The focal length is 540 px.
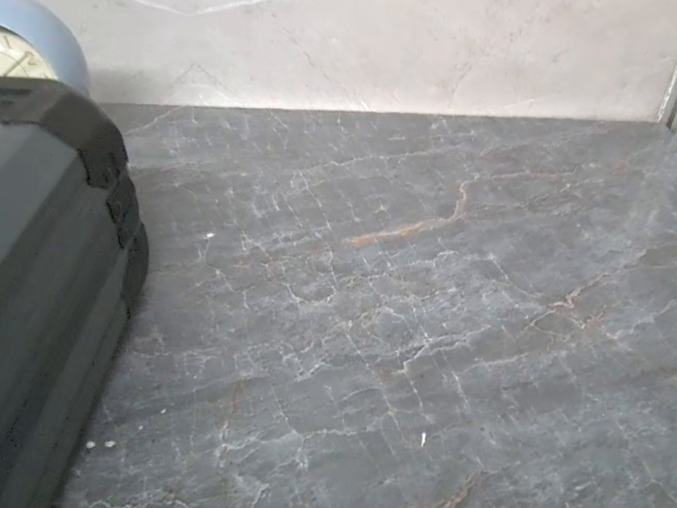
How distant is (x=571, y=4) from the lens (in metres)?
0.427

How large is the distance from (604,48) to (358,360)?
0.359 metres

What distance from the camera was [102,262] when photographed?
24.9 cm

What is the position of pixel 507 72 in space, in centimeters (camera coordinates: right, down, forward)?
(15.1, -14.9, 46.1)

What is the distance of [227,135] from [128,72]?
118 mm

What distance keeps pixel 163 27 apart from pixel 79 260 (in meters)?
0.286

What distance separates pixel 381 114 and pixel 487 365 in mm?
252

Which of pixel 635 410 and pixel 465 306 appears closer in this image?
pixel 635 410

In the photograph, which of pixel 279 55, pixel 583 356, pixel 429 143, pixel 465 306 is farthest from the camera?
pixel 279 55

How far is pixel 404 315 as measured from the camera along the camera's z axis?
284 mm

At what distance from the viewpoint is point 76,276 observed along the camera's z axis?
0.226m

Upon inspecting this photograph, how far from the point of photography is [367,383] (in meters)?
0.253

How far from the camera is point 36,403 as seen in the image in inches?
7.94

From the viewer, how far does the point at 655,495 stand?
0.677 ft

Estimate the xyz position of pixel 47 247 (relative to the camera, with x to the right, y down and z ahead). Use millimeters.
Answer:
(-98, -2, 208)

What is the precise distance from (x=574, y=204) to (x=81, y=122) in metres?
0.294

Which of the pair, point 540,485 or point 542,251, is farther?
point 542,251

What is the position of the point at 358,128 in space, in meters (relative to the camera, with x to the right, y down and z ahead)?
(0.019, -0.092, 0.434)

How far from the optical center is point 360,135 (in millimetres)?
425

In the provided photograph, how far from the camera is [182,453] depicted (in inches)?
9.12

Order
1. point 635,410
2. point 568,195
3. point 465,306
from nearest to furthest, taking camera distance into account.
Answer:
point 635,410, point 465,306, point 568,195

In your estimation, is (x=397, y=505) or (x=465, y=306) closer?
(x=397, y=505)
